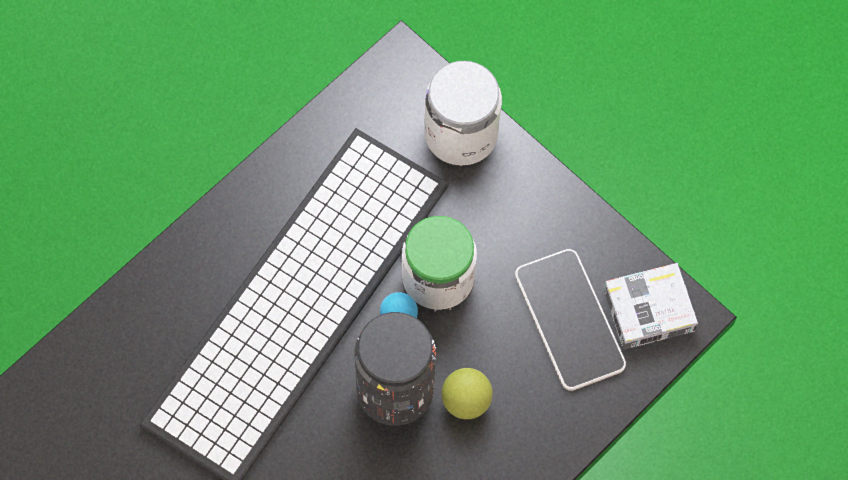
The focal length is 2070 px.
### Based on this photo, what's the distance between the jar at x=439, y=263 and the ball at x=466, y=393 in feet? Reply in plain English.
They're about 0.5 feet apart.

### Pixel x=438, y=155 to the keyboard at x=293, y=308, how far in feet? Reply in plain English.
My estimate is 0.8 feet.

### How far does the jar at x=439, y=263 lie from the point of view of this shot in feet? Reply in plain English.
Roughly 7.5 feet.

